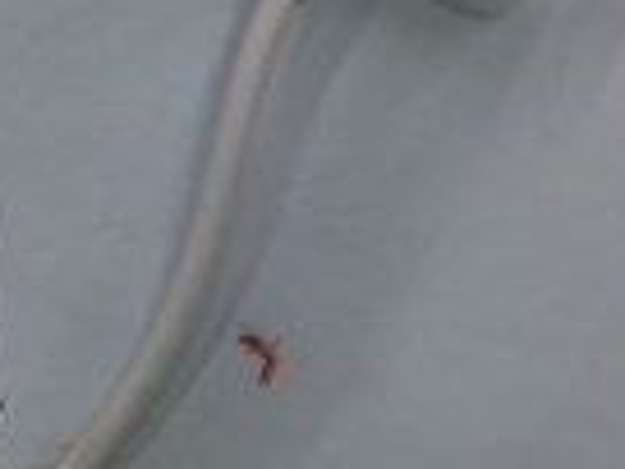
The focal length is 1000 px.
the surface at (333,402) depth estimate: 205 mm.
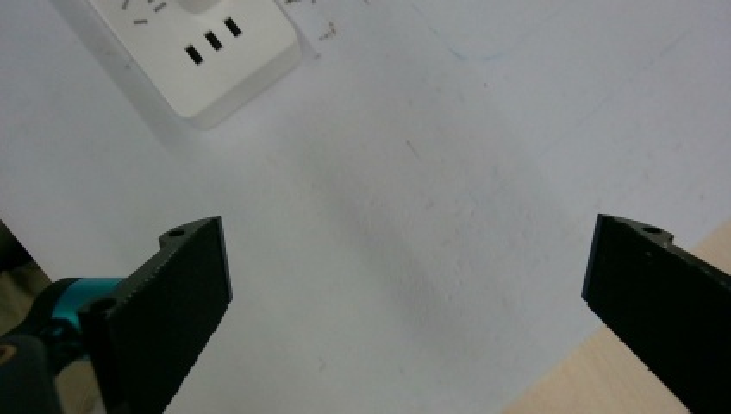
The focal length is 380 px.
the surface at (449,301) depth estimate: 254 mm.
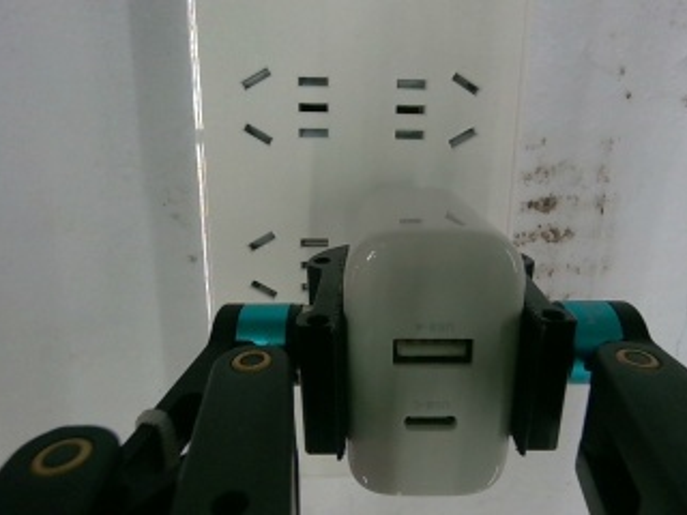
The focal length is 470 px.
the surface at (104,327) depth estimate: 164 mm.
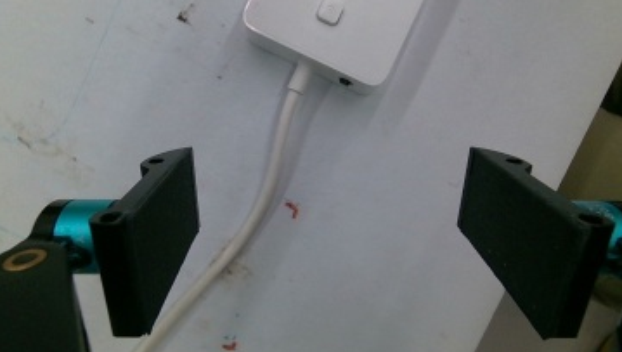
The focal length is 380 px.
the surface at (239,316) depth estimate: 240 mm.
